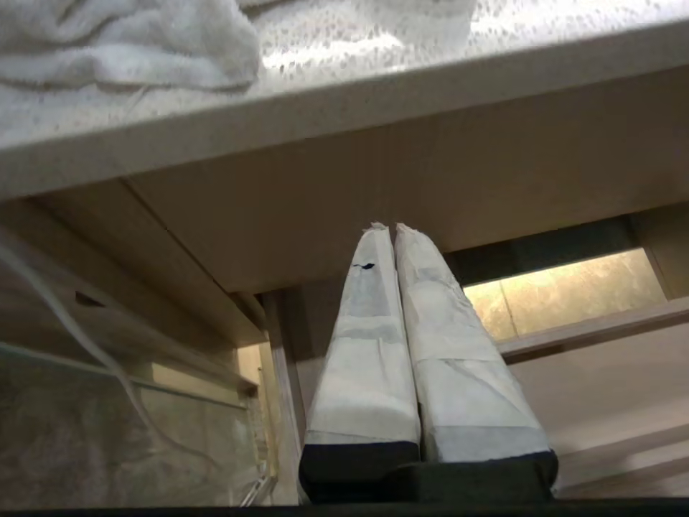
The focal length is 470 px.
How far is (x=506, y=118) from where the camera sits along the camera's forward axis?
0.31m

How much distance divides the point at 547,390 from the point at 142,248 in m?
0.64

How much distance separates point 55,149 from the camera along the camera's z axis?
0.22 meters

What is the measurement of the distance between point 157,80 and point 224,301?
1.217 feet

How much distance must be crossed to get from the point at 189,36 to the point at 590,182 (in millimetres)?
412

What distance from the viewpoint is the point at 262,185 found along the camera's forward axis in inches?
13.11

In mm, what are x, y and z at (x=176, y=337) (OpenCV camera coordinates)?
(-182, 85, 504)

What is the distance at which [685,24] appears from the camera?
238mm

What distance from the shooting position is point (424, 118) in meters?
0.29

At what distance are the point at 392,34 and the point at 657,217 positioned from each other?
74.2 centimetres

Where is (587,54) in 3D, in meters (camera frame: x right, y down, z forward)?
(0.127, -0.107, 0.242)

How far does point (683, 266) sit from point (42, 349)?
86.5 cm

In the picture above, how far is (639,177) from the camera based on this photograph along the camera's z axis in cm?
48.7

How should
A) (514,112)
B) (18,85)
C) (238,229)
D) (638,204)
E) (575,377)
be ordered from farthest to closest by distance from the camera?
(575,377)
(638,204)
(238,229)
(514,112)
(18,85)

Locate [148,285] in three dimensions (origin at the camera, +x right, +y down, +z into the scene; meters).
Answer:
(-0.191, 0.026, 0.456)

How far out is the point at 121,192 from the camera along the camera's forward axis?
0.30 meters

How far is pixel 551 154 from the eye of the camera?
0.39 metres

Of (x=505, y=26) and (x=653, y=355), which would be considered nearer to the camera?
(x=505, y=26)

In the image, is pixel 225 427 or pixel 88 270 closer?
pixel 88 270

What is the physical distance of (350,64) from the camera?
0.23 metres

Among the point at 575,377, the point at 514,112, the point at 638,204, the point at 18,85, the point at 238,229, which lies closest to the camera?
the point at 18,85

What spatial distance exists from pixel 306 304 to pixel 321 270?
23.6cm

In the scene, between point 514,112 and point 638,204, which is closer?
point 514,112
